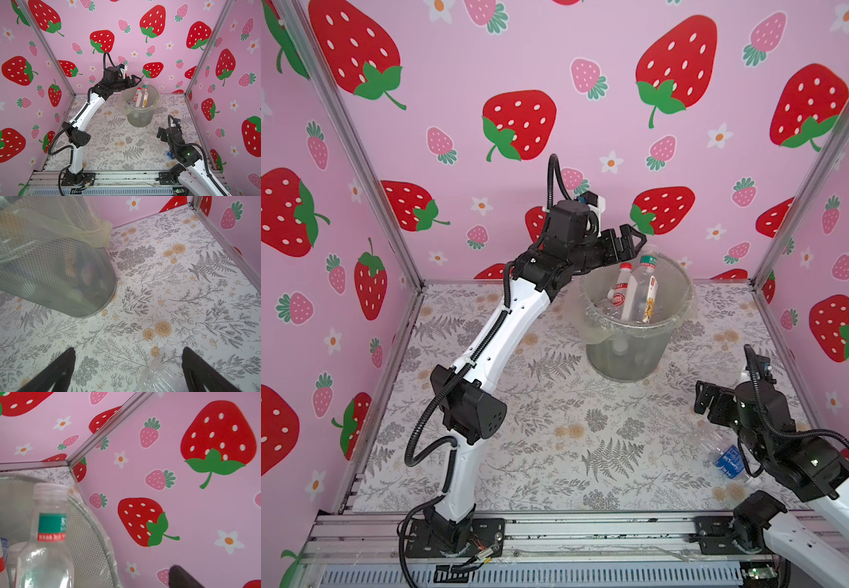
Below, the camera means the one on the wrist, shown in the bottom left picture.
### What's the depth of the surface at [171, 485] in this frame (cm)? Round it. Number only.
61

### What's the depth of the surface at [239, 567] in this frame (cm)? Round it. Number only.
59

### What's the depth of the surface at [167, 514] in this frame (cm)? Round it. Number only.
64

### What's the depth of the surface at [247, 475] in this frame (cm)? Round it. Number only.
54

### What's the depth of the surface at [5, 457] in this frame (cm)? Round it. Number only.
44

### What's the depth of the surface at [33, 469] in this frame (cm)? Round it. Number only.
57

